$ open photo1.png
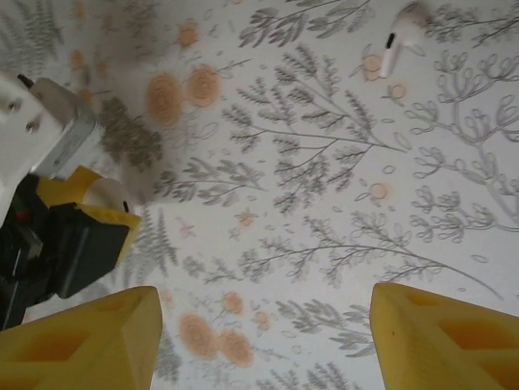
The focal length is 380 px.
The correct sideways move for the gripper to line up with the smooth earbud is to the right.
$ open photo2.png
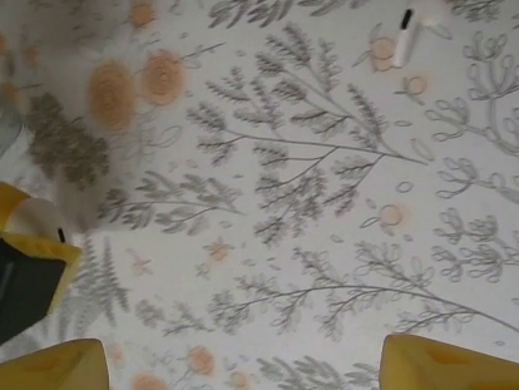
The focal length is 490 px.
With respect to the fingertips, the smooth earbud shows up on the right side of the frame.
